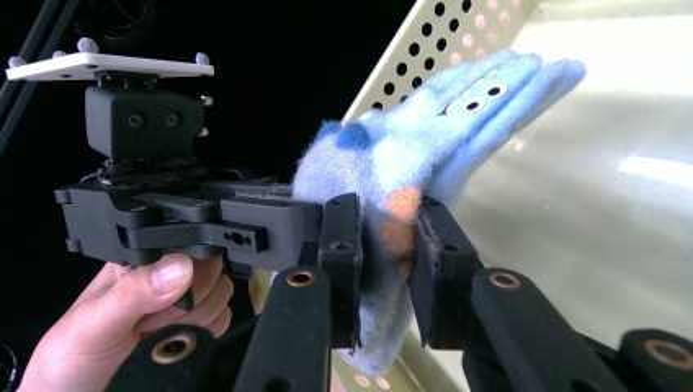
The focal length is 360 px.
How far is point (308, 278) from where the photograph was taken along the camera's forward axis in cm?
6.8

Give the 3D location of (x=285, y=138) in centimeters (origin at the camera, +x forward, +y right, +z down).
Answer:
(79.7, -13.6, -13.0)

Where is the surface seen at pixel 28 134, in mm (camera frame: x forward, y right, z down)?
(665, -598, -115)

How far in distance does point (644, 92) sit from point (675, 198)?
0.201 ft

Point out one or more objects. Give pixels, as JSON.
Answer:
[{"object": "glove", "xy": [442, 123]}]

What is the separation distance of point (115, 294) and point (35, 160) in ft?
2.461

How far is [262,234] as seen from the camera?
0.122m

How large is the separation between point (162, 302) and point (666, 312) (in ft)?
0.676

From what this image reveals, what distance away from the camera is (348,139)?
135 mm

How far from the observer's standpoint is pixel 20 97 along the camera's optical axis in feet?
2.094

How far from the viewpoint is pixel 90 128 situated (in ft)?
0.547

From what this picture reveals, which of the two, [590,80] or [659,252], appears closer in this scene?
[659,252]

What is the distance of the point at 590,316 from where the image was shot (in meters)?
0.161

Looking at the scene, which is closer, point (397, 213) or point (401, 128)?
point (397, 213)

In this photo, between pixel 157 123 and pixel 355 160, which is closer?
pixel 355 160

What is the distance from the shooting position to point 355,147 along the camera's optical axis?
13.2 cm

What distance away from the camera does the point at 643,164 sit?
16.9 centimetres

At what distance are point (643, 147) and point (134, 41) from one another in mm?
806
